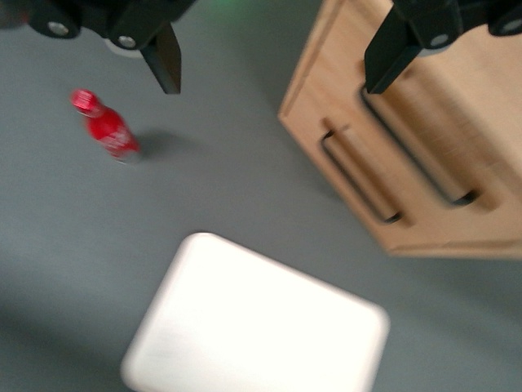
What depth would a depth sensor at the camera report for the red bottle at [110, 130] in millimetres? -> 468
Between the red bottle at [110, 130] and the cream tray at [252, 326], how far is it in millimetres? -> 394
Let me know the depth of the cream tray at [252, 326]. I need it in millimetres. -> 541
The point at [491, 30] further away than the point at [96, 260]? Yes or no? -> no
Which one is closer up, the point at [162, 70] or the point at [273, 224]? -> point at [162, 70]
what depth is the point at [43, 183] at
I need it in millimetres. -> 552
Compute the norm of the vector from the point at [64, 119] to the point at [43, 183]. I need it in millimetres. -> 126
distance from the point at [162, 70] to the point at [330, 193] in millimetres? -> 519
